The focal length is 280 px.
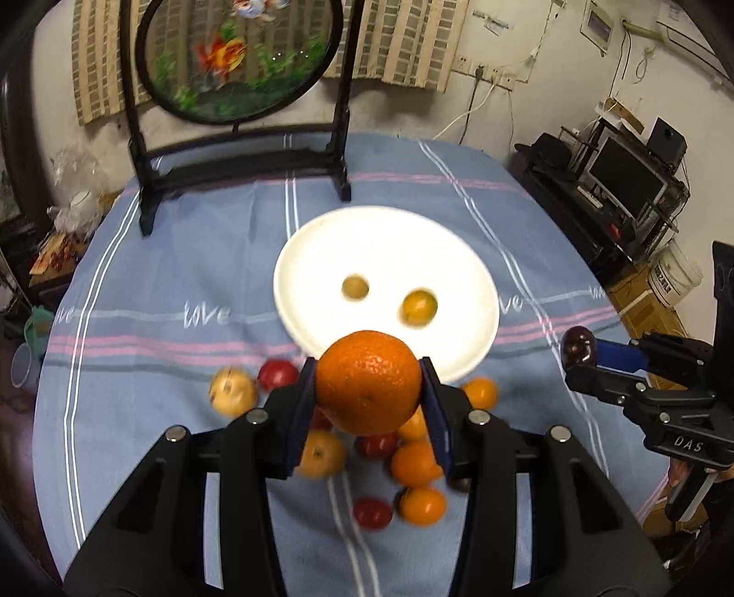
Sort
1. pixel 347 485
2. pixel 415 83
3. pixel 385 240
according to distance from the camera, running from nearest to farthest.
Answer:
1. pixel 347 485
2. pixel 385 240
3. pixel 415 83

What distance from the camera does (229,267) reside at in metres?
0.316

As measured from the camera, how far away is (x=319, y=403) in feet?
0.338

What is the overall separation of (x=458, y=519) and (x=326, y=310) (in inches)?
9.88

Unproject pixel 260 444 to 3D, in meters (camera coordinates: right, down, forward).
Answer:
(-0.029, 0.042, 0.065)

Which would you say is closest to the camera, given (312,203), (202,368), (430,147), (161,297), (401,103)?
(202,368)

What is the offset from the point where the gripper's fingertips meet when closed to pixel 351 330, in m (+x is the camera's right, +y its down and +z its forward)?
(-0.015, 0.006, 0.155)

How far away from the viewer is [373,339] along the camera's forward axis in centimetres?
10.7

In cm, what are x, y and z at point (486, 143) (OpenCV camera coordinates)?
(57.4, -70.3, 113.0)

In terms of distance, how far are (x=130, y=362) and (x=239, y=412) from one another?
5.69 inches

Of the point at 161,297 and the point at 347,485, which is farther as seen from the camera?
the point at 161,297

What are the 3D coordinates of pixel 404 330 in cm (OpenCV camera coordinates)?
(4.0, 4.2, 29.6)

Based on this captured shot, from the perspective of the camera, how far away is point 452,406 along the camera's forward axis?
8.2cm

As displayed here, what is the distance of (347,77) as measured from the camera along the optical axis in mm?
336

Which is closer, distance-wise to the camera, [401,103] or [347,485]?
[347,485]

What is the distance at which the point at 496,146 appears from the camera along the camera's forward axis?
1.144 meters

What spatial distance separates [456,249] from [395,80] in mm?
728

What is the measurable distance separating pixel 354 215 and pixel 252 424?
0.333 metres

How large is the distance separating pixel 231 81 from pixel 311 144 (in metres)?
0.270

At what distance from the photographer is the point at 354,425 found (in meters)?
0.100

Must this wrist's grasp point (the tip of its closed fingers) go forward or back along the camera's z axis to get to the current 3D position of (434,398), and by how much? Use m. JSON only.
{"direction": "back", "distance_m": 0.043}

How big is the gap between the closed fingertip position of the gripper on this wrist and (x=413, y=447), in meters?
0.118

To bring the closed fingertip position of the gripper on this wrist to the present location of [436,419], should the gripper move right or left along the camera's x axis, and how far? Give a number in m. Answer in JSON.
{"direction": "right", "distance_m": 0.023}

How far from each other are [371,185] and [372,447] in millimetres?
409

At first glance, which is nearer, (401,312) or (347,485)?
(347,485)

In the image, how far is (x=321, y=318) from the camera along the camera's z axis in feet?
0.943

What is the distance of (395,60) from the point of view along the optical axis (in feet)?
2.205
